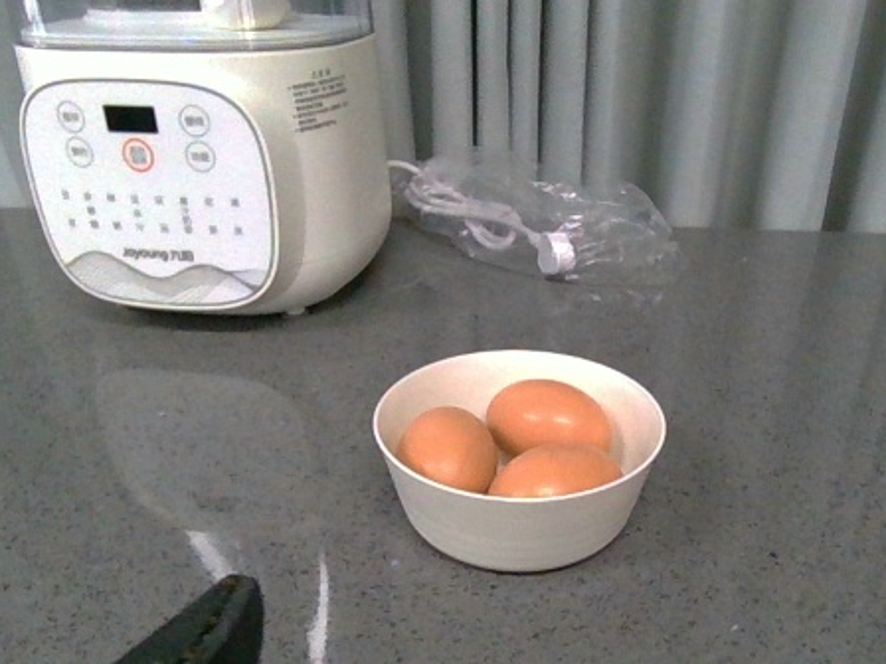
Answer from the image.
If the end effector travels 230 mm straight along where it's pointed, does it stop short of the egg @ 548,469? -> no
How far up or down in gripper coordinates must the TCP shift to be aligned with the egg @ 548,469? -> down 93 mm
